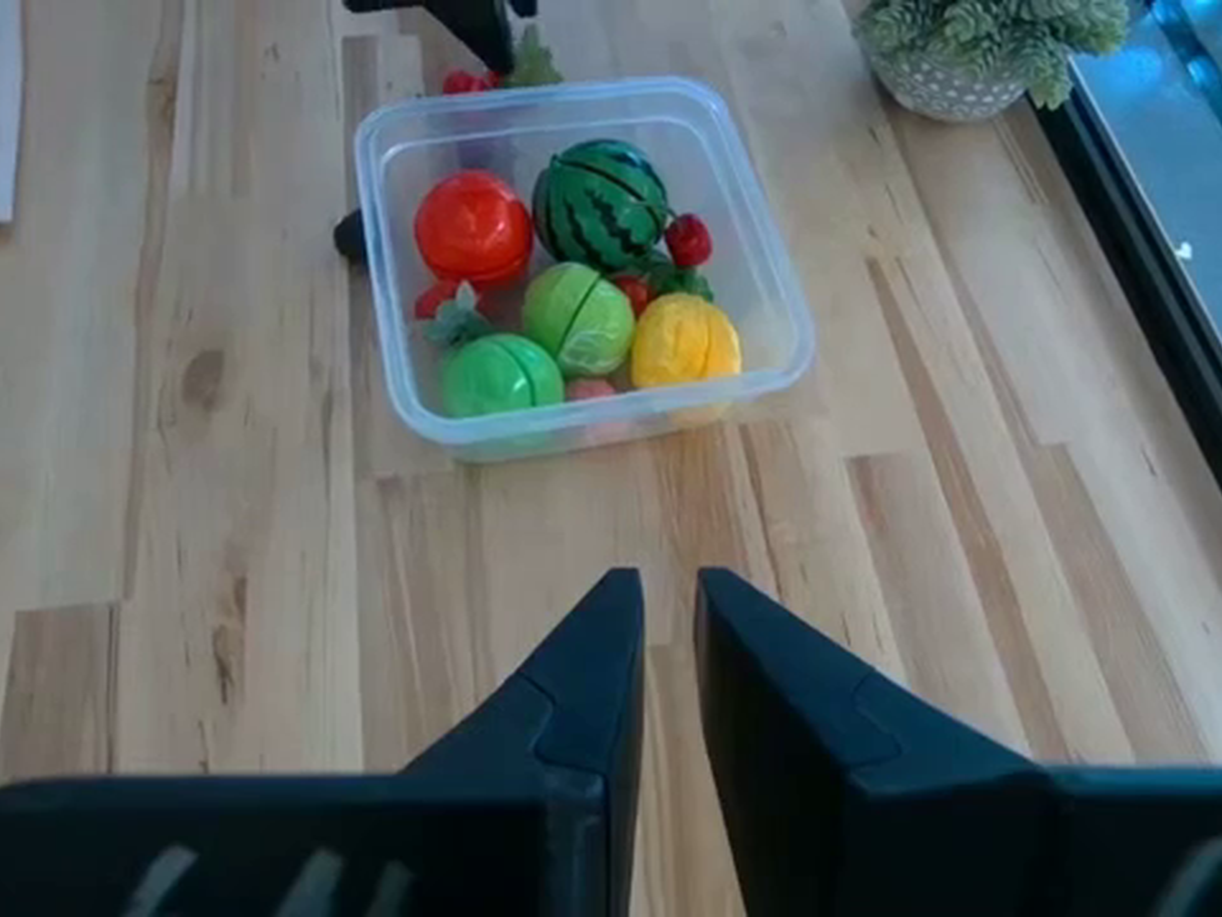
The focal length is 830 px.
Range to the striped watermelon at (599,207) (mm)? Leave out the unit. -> 379
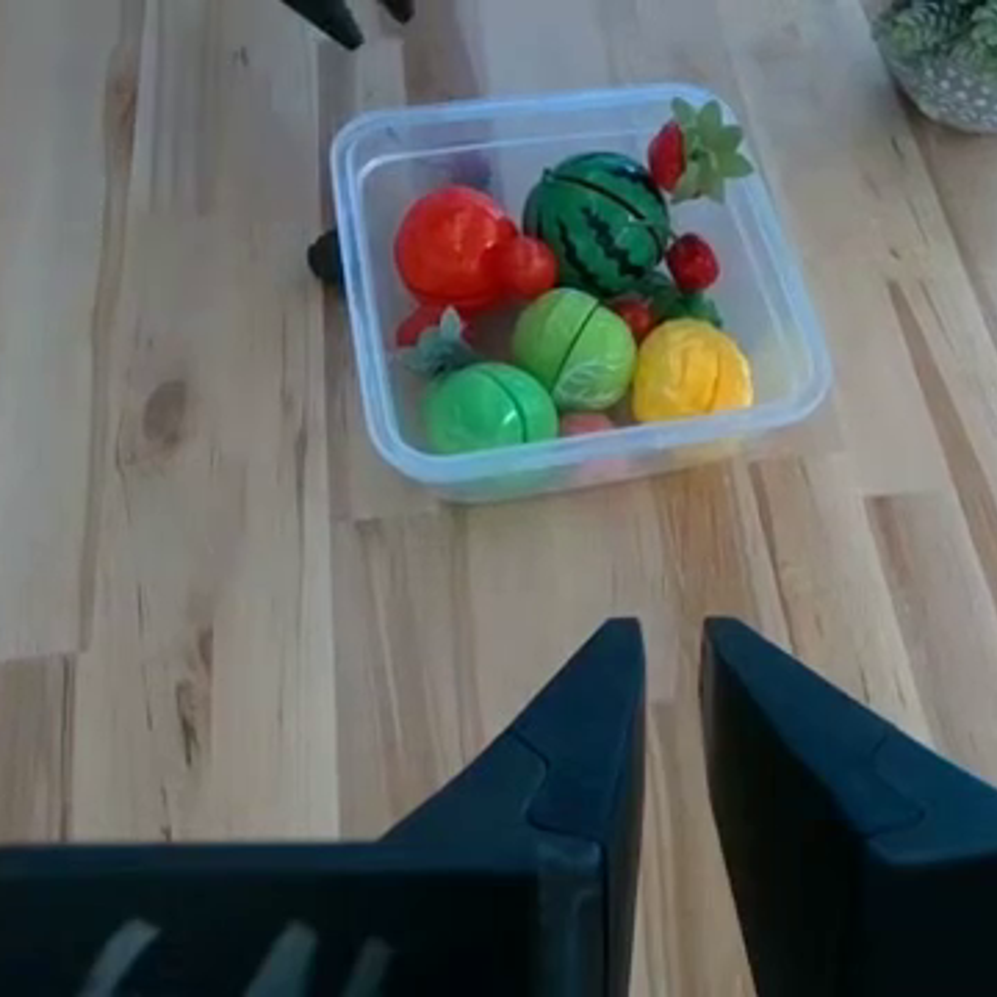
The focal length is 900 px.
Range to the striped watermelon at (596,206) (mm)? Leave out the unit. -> 381
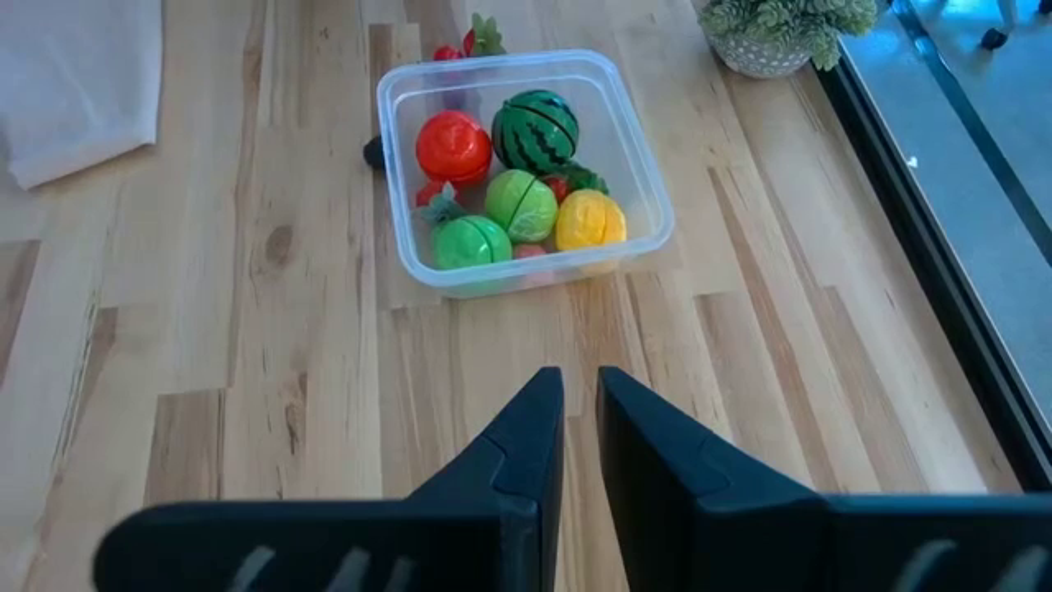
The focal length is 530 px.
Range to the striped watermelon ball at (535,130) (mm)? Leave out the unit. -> 379
